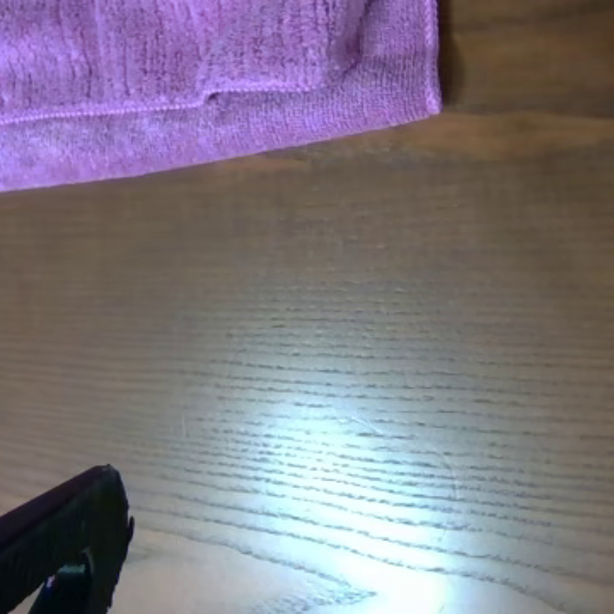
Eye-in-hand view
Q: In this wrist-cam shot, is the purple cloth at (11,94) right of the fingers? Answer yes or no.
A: no
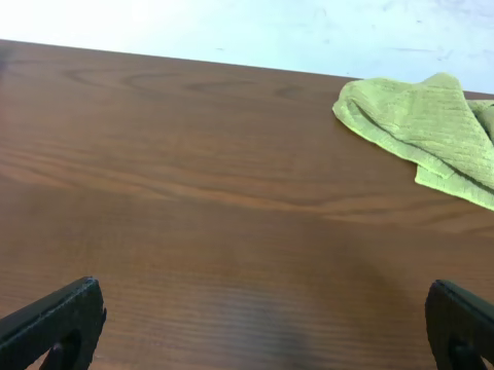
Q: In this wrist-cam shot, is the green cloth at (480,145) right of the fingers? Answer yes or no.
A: yes
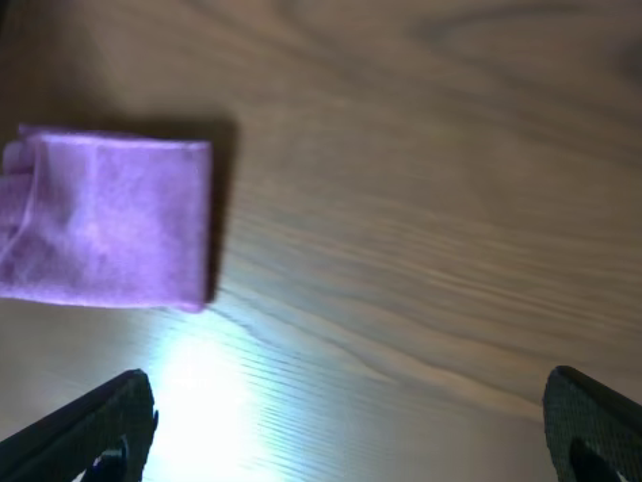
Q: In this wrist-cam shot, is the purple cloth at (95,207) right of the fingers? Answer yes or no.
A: no
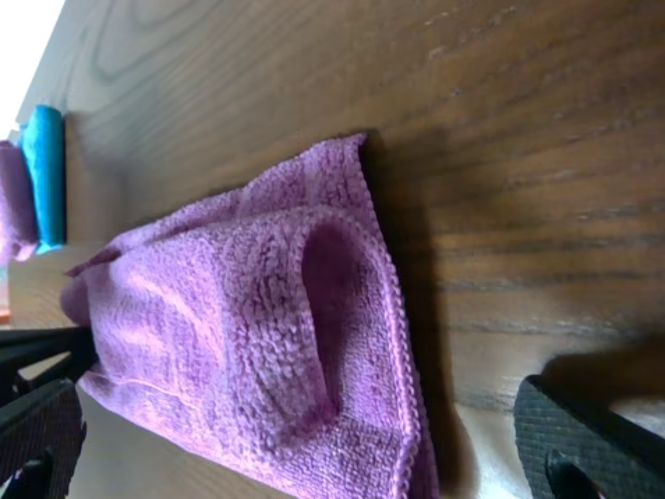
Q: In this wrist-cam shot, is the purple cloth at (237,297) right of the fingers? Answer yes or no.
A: no
